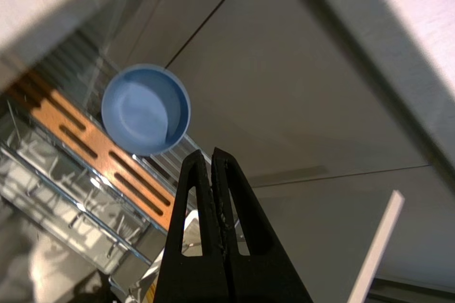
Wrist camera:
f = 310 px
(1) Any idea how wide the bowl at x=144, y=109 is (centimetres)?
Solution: Approximately 12.4 centimetres
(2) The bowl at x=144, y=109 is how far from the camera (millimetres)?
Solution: Approximately 442 millimetres
